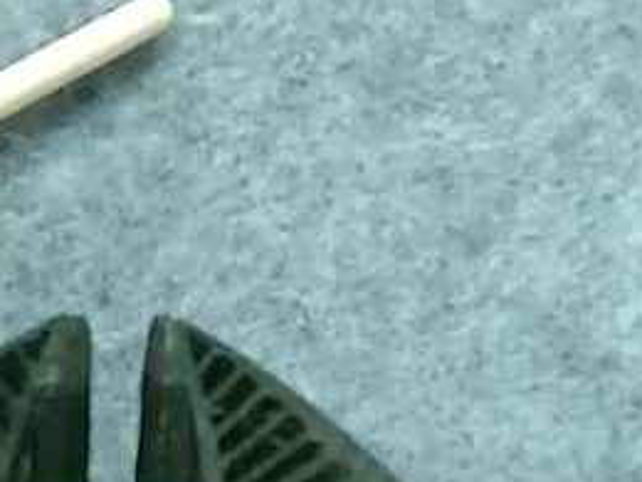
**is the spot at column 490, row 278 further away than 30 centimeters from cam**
no

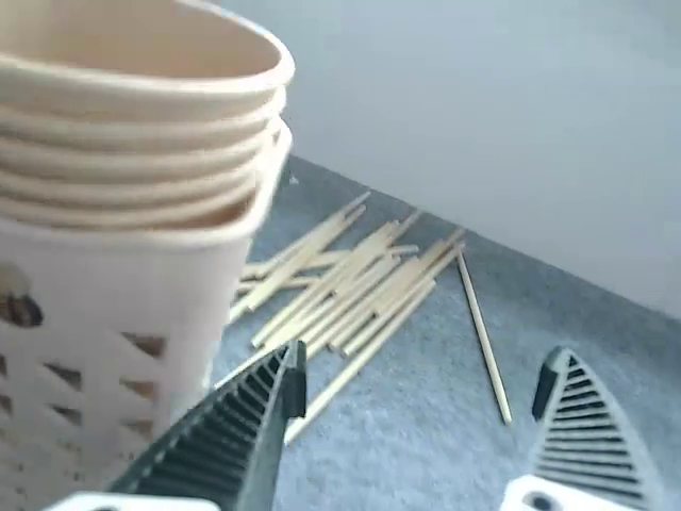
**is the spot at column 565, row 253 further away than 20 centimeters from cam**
yes

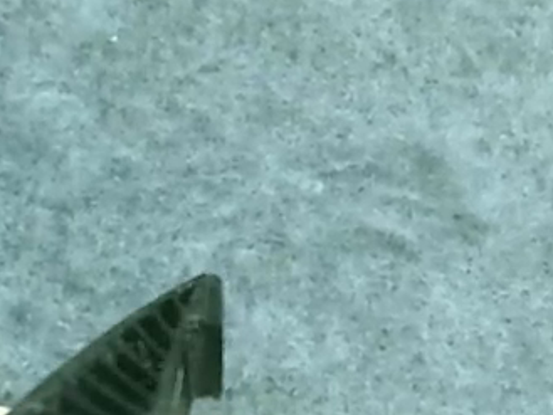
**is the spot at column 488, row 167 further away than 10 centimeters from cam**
yes

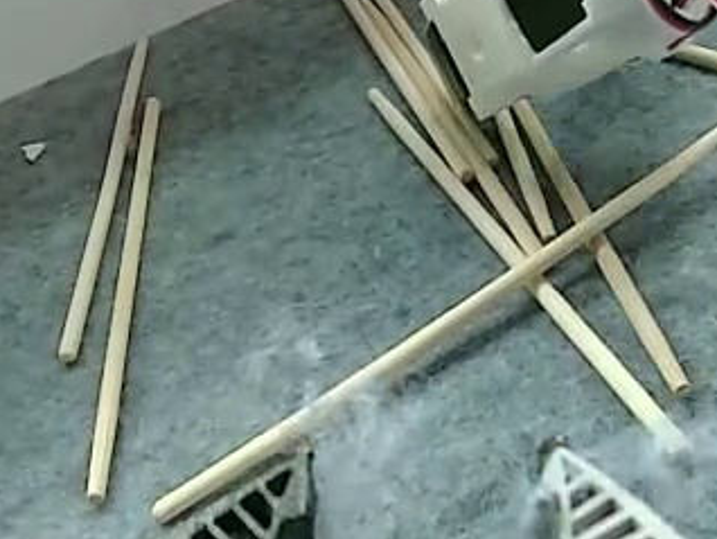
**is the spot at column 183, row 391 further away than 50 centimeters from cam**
no

